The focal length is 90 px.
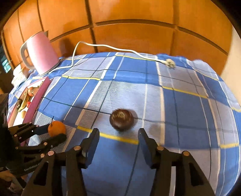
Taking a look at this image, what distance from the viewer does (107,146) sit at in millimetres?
146

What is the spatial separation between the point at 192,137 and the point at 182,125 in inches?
1.44

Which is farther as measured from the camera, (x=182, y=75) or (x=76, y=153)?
(x=182, y=75)

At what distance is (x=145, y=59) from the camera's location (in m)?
0.323

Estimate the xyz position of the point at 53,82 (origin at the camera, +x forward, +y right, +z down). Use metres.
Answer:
(0.275, -0.244, -0.084)

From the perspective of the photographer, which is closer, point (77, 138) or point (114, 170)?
point (114, 170)

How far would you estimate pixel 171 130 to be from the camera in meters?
0.152

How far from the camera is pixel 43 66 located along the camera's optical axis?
1.041 ft

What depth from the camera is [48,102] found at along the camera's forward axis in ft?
0.738

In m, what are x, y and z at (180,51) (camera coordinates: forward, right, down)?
(0.307, 0.289, -0.250)

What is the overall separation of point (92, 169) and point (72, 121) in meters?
0.111

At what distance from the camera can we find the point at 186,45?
0.266 metres

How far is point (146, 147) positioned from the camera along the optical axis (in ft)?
0.272

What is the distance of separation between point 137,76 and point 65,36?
49.2 cm

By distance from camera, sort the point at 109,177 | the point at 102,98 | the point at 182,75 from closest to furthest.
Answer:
1. the point at 109,177
2. the point at 102,98
3. the point at 182,75

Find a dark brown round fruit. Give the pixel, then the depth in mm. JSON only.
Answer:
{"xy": [121, 120], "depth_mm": 155}

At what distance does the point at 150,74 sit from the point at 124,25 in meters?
0.267

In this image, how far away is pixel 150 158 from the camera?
2.65 inches

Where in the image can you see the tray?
[37,99]

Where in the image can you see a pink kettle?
(40, 51)
